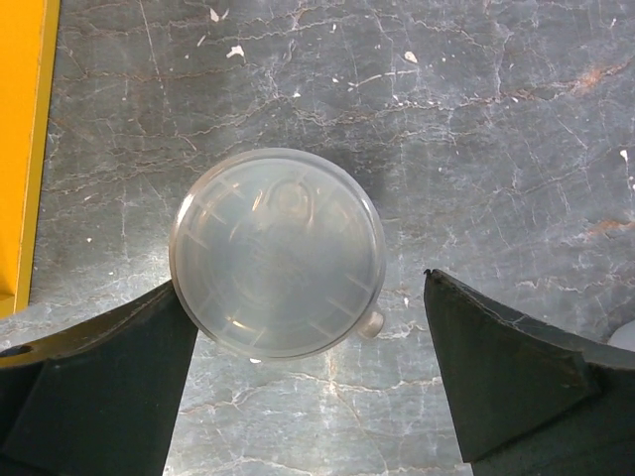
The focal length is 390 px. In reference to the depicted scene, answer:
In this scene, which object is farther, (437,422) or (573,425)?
(437,422)

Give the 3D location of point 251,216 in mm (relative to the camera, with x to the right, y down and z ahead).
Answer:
(-20, -7, 119)

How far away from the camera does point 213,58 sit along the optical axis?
0.795 feet

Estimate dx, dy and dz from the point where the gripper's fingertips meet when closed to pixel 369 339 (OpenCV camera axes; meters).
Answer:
(0.038, 0.053, 0.119)

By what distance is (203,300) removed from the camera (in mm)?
121

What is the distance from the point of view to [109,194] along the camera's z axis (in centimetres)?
25.0

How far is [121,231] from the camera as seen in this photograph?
0.830 feet

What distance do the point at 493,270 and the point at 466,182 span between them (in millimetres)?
63

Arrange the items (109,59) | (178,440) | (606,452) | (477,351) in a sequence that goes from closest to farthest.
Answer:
(606,452), (477,351), (109,59), (178,440)

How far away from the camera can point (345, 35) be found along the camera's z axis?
24.4cm

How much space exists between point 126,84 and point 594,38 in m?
0.303

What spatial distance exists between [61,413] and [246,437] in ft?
0.771

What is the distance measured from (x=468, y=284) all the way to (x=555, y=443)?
0.670ft

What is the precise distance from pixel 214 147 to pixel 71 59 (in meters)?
0.103

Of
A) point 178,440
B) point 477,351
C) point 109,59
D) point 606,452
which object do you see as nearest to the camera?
point 606,452

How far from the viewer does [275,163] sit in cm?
11.8

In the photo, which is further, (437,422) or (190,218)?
(437,422)

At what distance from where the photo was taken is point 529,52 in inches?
9.83

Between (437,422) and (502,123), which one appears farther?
(437,422)

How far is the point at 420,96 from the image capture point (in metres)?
0.250

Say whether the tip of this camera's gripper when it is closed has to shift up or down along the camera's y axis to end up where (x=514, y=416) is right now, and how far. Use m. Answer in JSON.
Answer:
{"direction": "down", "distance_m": 0.022}

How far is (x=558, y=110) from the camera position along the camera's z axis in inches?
10.03

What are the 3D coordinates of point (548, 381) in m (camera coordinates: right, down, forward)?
(0.043, 0.027, 0.072)

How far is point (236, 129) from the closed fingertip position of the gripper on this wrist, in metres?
0.141

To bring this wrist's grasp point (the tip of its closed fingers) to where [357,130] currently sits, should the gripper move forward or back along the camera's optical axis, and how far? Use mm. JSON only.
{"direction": "forward", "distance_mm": 102}

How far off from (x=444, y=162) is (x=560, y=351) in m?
0.199

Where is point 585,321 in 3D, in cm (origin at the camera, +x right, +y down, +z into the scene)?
(19.2, 5.9, 27.3)
